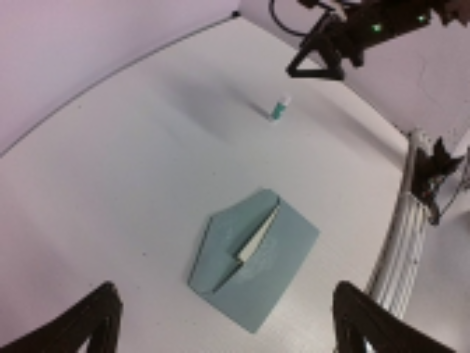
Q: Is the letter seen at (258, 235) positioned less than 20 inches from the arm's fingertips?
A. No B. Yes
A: B
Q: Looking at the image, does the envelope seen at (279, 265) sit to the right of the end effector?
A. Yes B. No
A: A
